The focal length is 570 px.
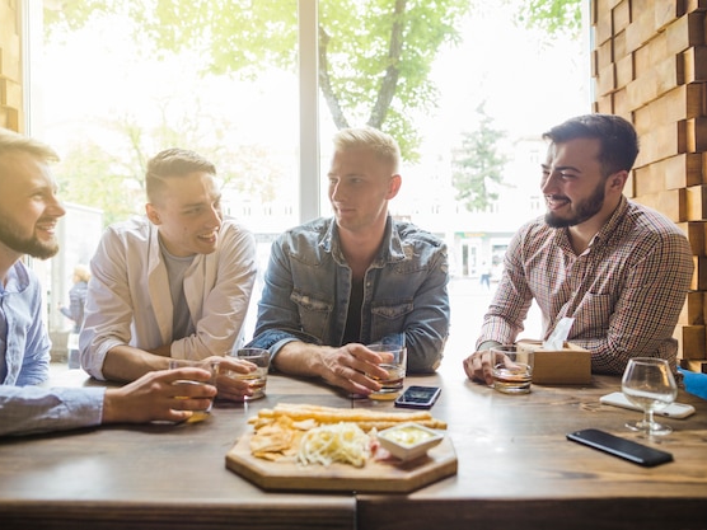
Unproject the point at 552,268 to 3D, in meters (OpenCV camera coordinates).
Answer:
(0.77, 0.01, 2.20)

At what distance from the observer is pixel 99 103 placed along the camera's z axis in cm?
299

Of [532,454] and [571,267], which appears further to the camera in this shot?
[571,267]

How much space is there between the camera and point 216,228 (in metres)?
2.09

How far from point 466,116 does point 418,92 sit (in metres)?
0.28

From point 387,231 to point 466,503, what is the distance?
1459 millimetres

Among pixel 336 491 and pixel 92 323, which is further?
pixel 92 323

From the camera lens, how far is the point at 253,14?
114 inches

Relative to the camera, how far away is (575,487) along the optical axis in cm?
95

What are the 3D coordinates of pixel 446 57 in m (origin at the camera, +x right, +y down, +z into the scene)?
(0.48, -1.07, 2.96)

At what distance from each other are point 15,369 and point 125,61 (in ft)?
6.35

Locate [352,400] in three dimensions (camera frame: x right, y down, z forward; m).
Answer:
(0.00, 0.35, 1.47)

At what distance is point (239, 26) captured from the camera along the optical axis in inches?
115

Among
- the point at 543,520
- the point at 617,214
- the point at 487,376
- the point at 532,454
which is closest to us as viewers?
the point at 543,520

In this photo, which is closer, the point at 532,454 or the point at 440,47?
the point at 532,454

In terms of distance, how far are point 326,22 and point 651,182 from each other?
171cm

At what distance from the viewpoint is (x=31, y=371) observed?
1.81 meters

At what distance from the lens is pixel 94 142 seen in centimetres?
300

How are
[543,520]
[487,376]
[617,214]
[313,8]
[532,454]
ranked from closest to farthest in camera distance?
[543,520] < [532,454] < [487,376] < [617,214] < [313,8]

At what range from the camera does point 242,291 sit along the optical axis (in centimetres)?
208

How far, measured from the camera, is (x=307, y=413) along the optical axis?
124cm

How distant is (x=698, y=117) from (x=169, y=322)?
7.09ft

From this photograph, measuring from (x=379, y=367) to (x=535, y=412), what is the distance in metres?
0.40
